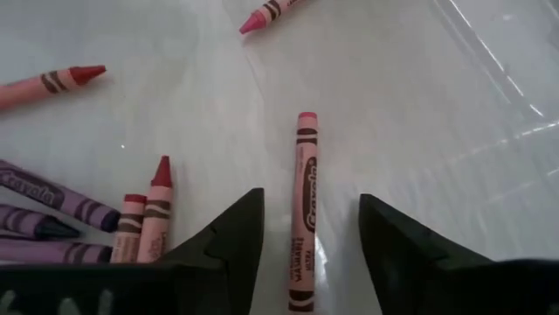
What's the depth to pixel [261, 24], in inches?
5.2 in from the camera.

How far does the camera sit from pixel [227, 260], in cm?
I'd say 6.0 cm.

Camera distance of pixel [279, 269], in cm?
10.3 cm from the camera.

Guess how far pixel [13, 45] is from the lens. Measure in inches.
Looks like 5.0 in.

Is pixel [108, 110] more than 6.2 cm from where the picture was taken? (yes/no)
yes

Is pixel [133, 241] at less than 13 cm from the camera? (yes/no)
yes

